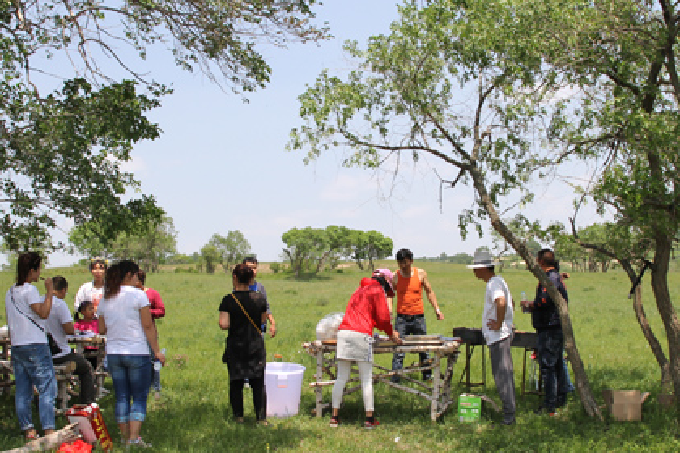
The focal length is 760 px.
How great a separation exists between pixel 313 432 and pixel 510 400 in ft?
7.30

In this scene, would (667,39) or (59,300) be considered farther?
(59,300)

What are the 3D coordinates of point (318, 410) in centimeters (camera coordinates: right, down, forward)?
(-25, 217, 888)

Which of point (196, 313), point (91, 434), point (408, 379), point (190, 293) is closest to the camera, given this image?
point (91, 434)

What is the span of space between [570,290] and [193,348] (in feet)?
84.2

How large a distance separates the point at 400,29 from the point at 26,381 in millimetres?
5626

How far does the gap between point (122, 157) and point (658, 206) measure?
5344mm

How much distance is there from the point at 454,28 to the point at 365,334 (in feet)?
12.0

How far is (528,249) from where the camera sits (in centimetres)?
878

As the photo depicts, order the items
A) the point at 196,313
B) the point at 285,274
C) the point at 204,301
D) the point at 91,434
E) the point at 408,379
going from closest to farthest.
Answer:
the point at 91,434 → the point at 408,379 → the point at 196,313 → the point at 204,301 → the point at 285,274

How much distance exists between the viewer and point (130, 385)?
288 inches

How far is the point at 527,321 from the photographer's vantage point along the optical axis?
74.9ft

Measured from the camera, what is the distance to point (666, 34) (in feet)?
24.3

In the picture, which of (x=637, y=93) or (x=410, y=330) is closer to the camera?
(x=637, y=93)

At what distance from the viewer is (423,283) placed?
10572 mm

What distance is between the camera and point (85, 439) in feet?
23.3

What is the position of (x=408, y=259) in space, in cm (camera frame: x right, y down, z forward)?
(91, 45, 1002)

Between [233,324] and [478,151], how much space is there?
3557mm

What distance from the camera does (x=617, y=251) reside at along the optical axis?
896 cm

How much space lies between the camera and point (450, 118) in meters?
9.30

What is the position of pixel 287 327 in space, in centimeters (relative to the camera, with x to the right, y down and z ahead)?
(-129, 251, 1872)

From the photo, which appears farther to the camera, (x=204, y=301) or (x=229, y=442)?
(x=204, y=301)

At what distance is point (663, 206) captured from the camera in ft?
22.1
